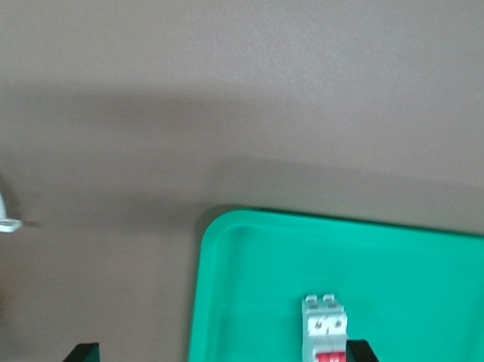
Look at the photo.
**If the breaker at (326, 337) were slid sideways to the farther side edge of the photo, which edge would it reach, left or right?**
Left.

**To push the breaker off the farther of the photo's left and right edges, which side of it do I poke, left or right?**
Right.

